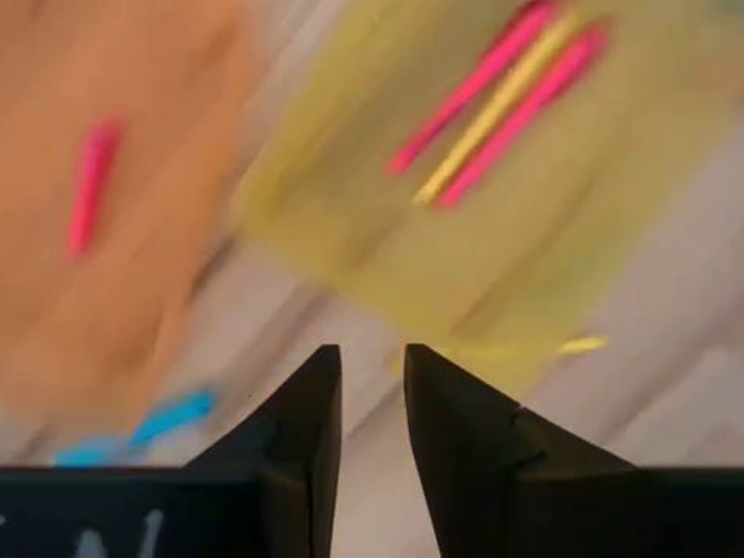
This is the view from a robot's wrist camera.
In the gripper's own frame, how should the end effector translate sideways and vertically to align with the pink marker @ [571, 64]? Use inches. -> right 5.2 in and up 3.0 in
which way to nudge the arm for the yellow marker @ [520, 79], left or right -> right
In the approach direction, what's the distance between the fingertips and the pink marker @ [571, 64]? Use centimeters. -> roughly 22.3 cm
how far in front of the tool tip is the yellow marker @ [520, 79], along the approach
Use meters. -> roughly 0.224 m
